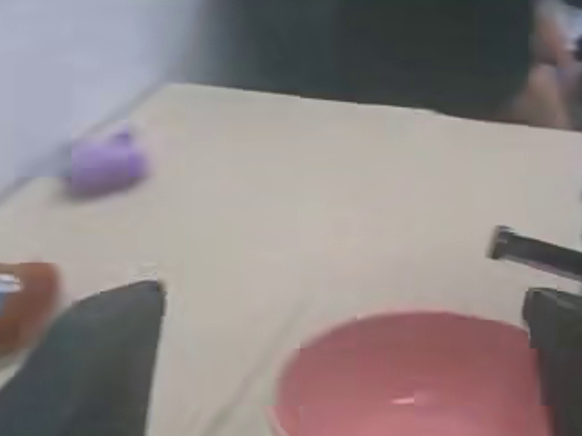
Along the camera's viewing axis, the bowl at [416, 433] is 26.5 cm out.
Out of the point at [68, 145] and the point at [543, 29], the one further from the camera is the point at [543, 29].
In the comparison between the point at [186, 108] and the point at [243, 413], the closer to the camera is the point at [243, 413].
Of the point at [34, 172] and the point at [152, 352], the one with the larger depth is the point at [34, 172].
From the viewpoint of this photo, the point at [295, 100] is 89.9 cm away.
